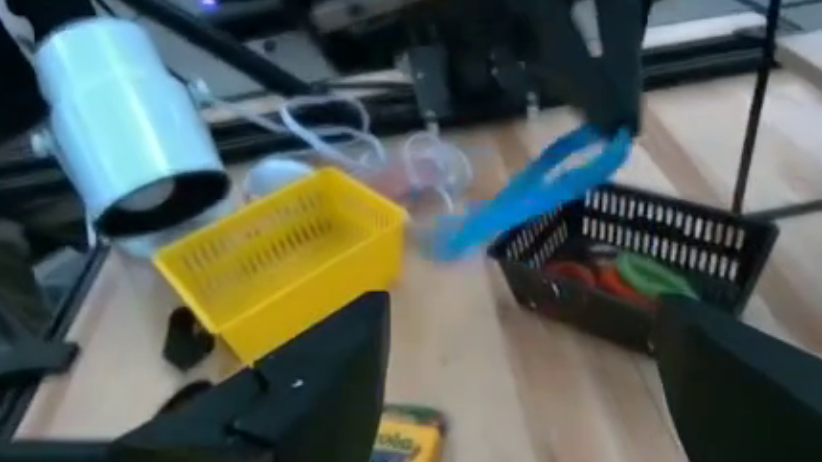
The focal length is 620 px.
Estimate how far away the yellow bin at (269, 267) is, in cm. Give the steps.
Physical span ≈ 17.1 cm
Edge pixels: (195, 312), (393, 203)
Span in pixels = √((393 − 195)² + (312 − 203)²) = 226 px
Distance = focal length × physical span / span in pixels = 620 × 17.1 / 226 = 46.9 cm
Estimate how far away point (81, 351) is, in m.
0.458
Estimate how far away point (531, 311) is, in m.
0.436
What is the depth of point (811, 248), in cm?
45.8
